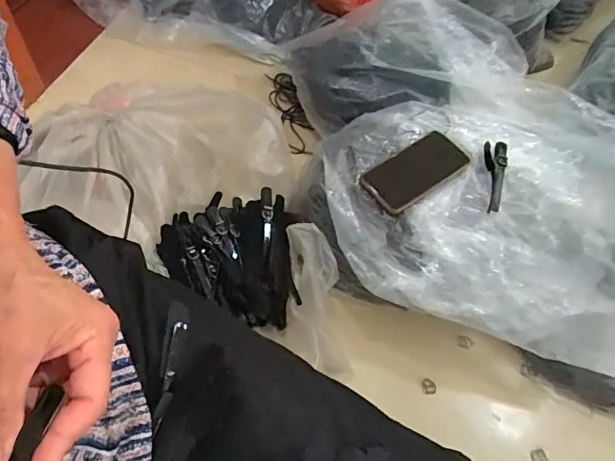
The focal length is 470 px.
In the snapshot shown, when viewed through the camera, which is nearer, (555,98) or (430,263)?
(430,263)

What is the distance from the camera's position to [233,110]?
81.0 centimetres

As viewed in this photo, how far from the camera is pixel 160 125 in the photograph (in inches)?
31.93

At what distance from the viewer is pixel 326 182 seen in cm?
72.8

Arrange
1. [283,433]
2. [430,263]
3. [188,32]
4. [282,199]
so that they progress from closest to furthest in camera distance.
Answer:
[283,433] → [430,263] → [282,199] → [188,32]

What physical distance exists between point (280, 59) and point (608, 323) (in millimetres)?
736

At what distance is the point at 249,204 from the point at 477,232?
0.332m

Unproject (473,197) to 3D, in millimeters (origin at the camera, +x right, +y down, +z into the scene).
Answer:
(241, -53, 748)

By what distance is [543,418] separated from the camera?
78.5 centimetres

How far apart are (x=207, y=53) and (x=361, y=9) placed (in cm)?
38.5

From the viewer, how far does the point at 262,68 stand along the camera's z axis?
3.503 ft

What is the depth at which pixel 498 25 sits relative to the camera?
0.986 m

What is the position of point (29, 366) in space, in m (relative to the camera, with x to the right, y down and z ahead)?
(-0.132, 0.065, 0.211)

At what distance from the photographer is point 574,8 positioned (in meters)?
1.316

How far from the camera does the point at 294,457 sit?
353mm

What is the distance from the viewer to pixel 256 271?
725 millimetres

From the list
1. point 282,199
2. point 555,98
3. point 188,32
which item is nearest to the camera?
point 282,199

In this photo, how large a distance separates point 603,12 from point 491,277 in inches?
46.72

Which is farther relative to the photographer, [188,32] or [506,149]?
[188,32]

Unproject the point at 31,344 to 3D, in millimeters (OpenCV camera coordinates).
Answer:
(-132, 55, 212)

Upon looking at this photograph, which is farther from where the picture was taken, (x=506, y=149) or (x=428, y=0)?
(x=428, y=0)

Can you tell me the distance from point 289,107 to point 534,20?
1.858 ft

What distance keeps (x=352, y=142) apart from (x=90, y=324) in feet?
1.917
